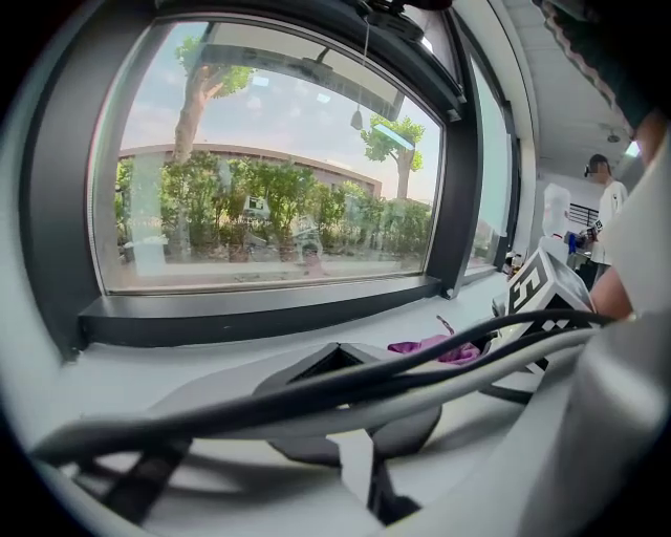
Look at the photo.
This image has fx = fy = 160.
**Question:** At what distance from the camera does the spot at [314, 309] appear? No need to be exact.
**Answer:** 252 mm

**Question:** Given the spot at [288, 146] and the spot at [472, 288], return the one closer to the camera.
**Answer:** the spot at [288, 146]

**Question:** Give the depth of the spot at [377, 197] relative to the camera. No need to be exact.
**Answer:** 365 mm

